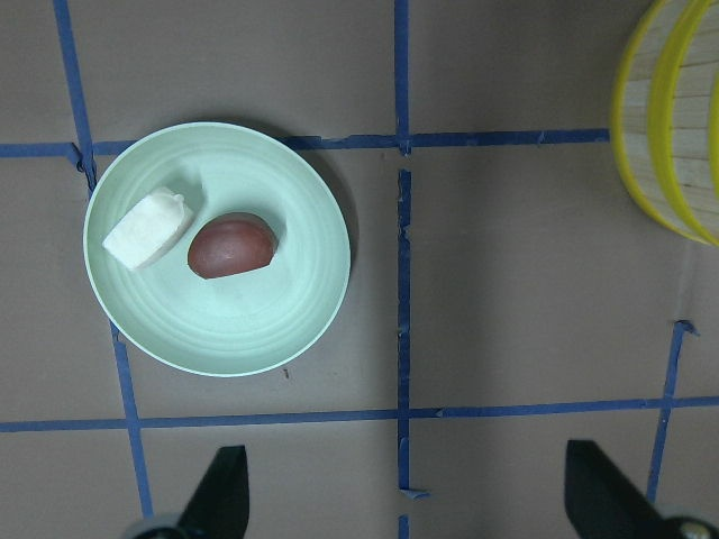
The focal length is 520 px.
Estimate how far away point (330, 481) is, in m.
0.490
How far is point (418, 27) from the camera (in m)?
0.376
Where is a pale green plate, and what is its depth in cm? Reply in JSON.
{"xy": [243, 325], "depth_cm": 43.6}
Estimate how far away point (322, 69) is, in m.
0.382
